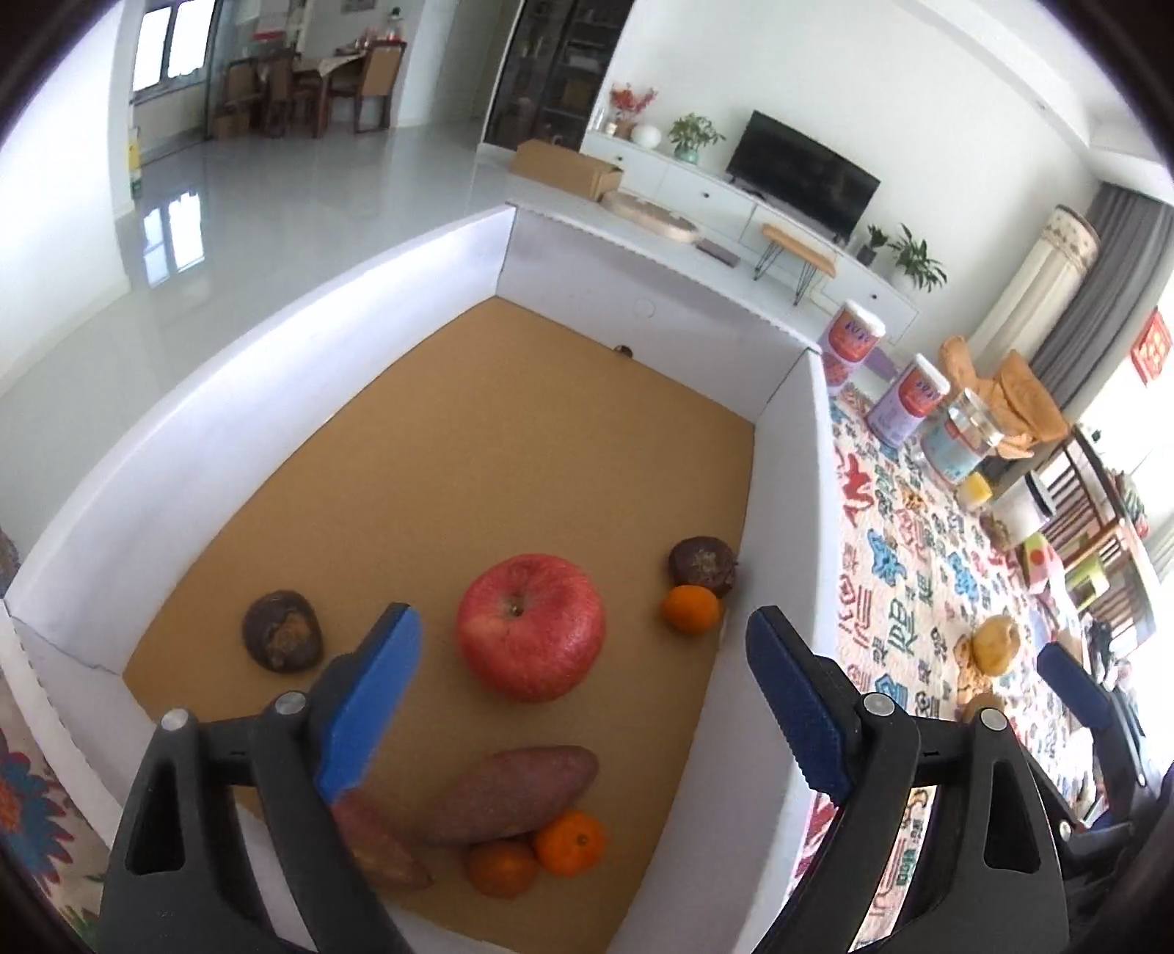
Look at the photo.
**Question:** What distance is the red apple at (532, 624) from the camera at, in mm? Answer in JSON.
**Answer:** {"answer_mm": 181}

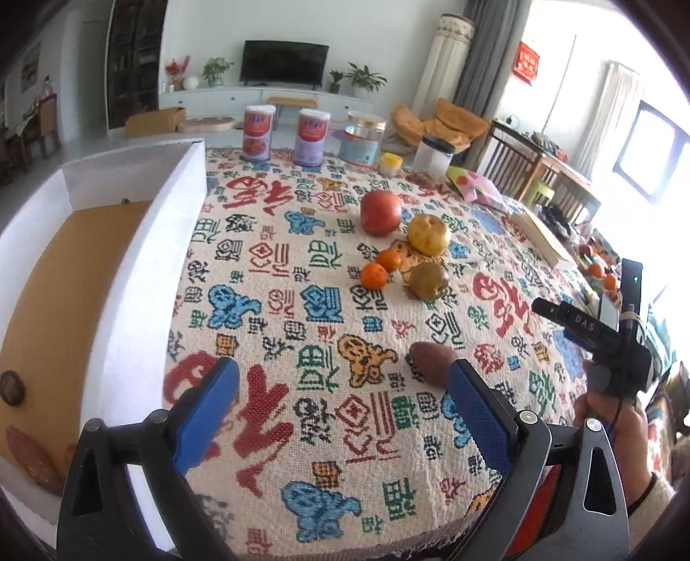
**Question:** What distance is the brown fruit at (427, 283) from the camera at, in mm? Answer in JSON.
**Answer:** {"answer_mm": 307}

